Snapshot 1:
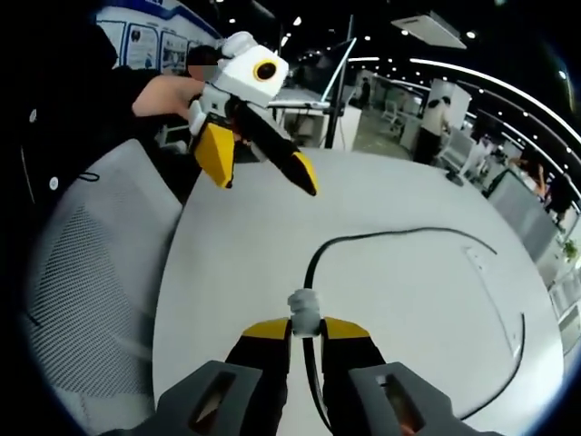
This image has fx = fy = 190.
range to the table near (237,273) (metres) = 0.238
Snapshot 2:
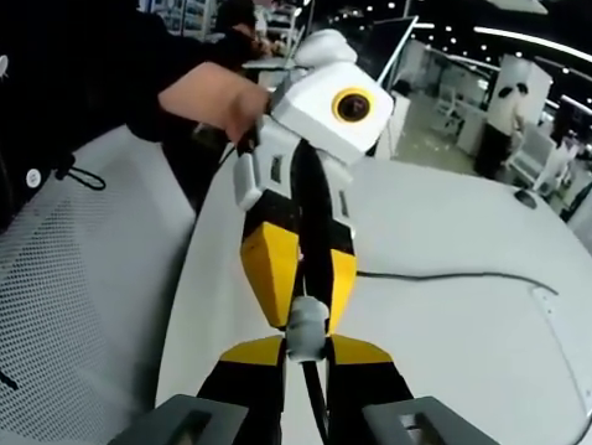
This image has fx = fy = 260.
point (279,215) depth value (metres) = 0.137
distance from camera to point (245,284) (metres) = 0.301
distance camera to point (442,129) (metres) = 3.986
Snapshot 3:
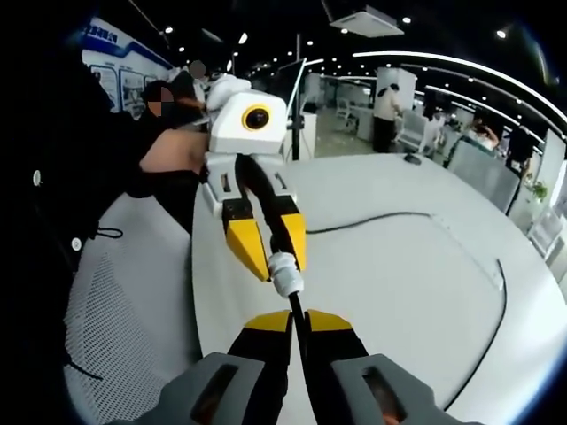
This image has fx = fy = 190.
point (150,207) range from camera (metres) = 0.282
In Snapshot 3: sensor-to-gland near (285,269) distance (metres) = 0.128
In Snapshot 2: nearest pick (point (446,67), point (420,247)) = point (420,247)
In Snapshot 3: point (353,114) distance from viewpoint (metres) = 3.910
